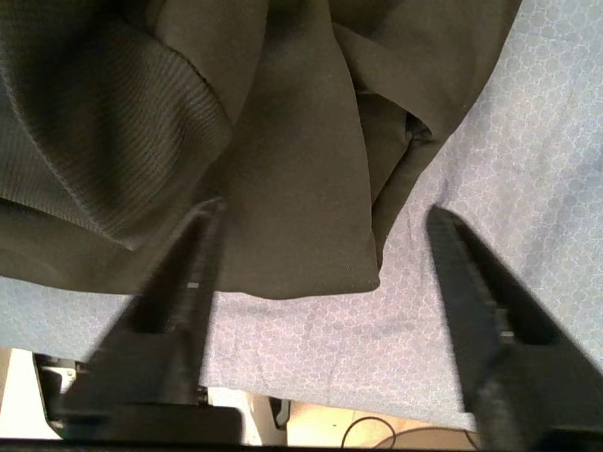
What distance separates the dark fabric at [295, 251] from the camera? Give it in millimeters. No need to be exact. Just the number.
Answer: 217
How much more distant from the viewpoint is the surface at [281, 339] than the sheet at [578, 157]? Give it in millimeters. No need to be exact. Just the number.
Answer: 57
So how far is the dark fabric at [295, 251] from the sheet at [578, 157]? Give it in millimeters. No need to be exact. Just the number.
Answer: 170
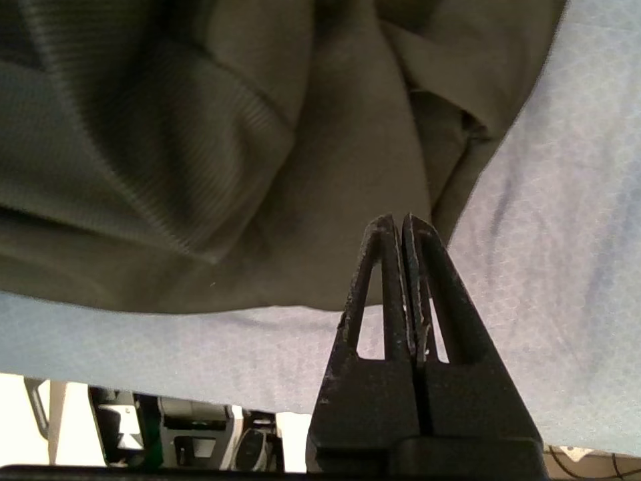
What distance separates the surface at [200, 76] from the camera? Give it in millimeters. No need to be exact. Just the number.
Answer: 163
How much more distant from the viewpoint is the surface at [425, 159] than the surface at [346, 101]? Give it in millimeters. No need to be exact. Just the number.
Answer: 30
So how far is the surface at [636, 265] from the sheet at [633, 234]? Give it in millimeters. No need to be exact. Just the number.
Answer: 21
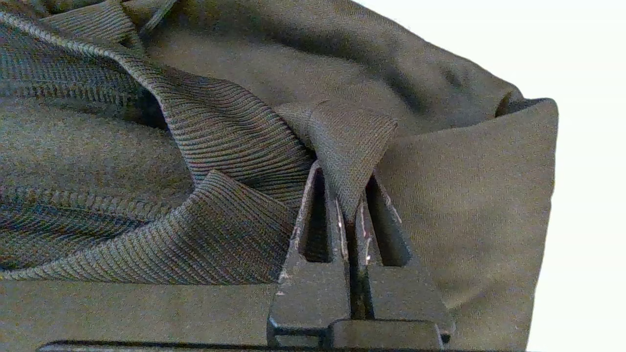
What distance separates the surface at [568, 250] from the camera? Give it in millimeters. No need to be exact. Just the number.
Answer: 171
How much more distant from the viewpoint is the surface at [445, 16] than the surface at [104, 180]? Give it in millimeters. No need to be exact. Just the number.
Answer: 38
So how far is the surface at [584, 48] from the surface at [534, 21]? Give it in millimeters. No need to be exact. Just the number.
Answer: 31
